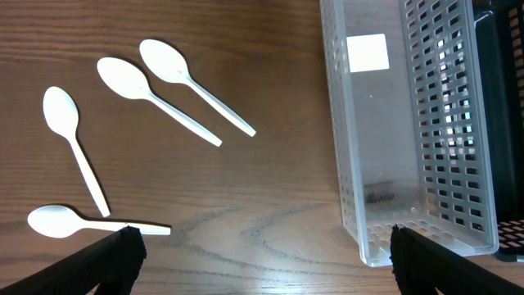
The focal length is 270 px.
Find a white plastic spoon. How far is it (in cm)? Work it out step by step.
Pixel: (60, 111)
Edge pixels: (49, 87), (106, 215)
Size in the image = √((106 - 49)² + (215 - 87)²) = 140 px
Actual size ≈ 16.8 cm
Distance = focal length × actual size / size in the image = 270 × 16.8 / 140 = 32.4 cm
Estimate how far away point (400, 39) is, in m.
0.334
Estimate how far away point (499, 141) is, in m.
0.329
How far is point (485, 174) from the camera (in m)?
0.240
